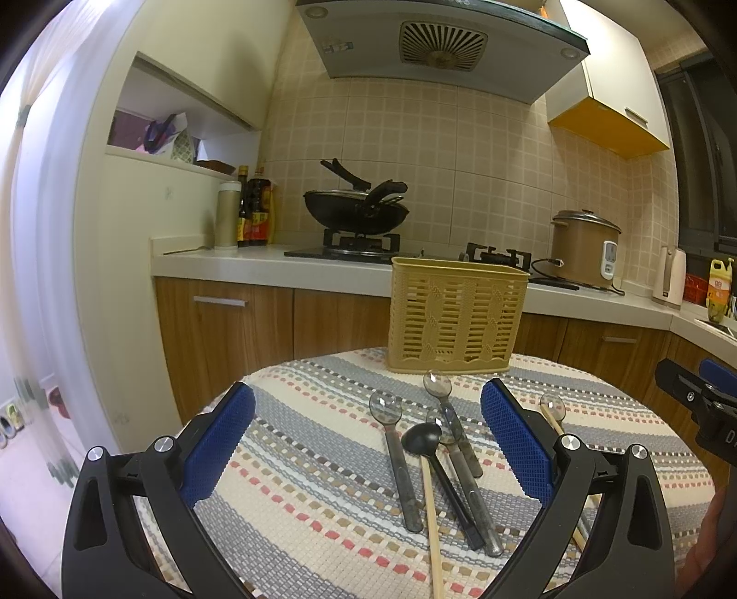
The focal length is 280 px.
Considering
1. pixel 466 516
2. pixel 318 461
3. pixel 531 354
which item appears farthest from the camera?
pixel 531 354

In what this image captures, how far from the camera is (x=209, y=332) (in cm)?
58.9

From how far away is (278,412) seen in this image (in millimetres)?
271

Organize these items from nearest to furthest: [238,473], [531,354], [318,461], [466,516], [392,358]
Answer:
[466,516], [238,473], [318,461], [392,358], [531,354]

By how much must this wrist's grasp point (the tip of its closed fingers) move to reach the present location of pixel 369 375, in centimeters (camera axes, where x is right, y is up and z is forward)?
(0.1, -5.7, 23.2)

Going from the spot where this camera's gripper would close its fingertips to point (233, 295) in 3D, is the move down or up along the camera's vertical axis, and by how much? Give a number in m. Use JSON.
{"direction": "up", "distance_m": 0.056}

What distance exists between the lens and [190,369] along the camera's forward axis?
624 mm

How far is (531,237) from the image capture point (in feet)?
3.353

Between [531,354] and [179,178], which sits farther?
[179,178]

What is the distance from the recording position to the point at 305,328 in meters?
0.569

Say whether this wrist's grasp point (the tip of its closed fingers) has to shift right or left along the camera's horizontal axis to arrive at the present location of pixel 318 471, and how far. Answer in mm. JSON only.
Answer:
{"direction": "left", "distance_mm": 40}

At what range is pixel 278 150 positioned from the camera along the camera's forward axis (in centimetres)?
101.7

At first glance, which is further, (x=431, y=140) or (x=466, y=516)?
(x=431, y=140)

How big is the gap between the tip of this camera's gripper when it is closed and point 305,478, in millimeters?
130

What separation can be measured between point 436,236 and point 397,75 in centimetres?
72.0

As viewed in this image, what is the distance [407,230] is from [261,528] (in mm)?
1051

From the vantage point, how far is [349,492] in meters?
0.181

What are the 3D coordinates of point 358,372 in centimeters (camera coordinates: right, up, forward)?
(-1.3, -8.9, 36.9)

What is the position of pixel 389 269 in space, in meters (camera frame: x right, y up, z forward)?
(0.040, 0.066, 0.518)

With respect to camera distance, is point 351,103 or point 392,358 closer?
point 392,358

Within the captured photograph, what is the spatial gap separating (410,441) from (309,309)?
14.90 inches

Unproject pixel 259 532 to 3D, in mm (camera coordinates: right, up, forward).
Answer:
(-73, -153, 135)

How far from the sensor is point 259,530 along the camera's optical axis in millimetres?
136

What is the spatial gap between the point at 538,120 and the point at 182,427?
5.889 feet

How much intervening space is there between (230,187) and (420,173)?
69.6cm

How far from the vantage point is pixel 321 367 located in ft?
1.213

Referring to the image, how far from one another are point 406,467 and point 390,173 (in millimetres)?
1038
